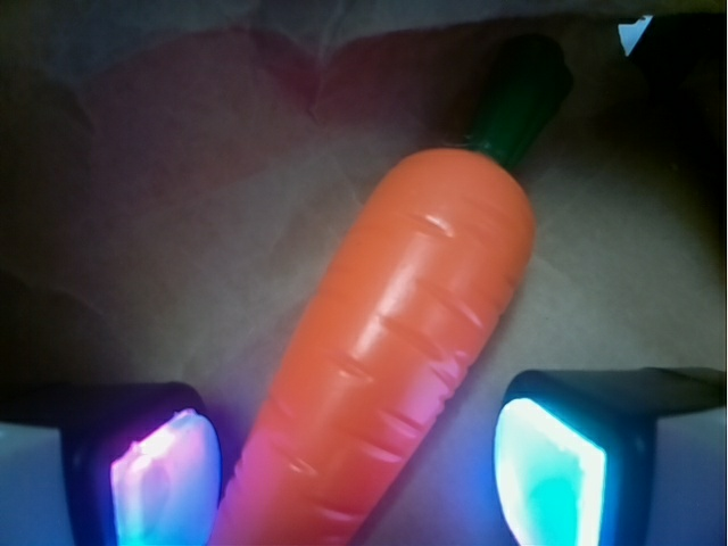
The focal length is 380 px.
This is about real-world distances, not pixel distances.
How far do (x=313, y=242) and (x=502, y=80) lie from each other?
51 millimetres

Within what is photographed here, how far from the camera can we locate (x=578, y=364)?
7.0 cm

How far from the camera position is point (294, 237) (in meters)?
0.078

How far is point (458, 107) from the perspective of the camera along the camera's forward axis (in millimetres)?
80

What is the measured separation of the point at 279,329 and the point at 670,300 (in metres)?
0.081

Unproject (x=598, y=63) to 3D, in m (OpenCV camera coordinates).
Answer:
(0.062, -0.053, 0.086)

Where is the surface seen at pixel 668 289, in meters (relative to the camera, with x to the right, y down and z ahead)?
(0.068, 0.002, 0.073)

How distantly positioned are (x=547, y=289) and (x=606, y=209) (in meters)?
0.026

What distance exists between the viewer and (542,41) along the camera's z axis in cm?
7.4

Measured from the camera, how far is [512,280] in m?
0.064

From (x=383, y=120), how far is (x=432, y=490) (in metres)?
0.072

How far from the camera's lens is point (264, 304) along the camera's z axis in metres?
0.077

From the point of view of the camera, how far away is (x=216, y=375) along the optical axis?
2.91 inches

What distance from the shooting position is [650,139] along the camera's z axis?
0.291 feet

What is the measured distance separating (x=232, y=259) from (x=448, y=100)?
0.056 metres

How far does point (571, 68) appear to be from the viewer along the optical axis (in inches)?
3.33

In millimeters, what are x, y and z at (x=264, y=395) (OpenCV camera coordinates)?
(-16, 23, 74)

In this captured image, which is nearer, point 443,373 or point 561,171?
point 443,373

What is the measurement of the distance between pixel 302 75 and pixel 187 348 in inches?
2.20
